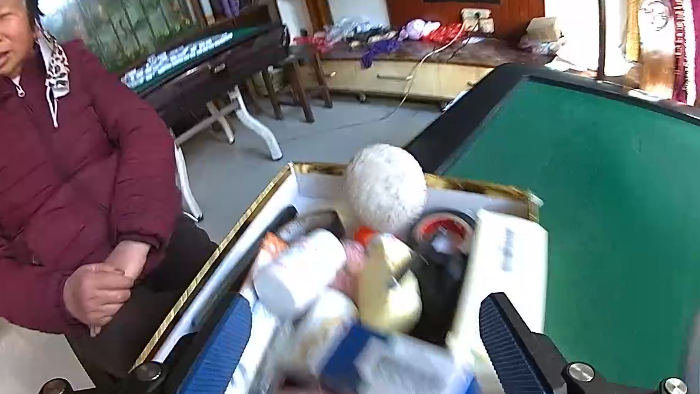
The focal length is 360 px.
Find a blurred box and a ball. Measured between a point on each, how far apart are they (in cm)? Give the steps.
Blurred box: pixel (217, 264), depth ~ 25.3 cm
Ball: pixel (386, 188), depth ~ 24.5 cm
Difference across the image ~ 13.6 cm
Depth difference = 25.3 - 24.5 = 0.8 cm
Straight-line distance = sqrt(difference across the image**2 + depth difference**2) = sqrt(13.6**2 + 0.8**2) = 13.6 cm
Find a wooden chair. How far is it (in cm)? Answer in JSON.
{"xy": [645, 12], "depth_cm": 64.4}
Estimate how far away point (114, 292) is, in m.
0.373
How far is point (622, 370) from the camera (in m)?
0.176
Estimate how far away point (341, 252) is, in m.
0.231
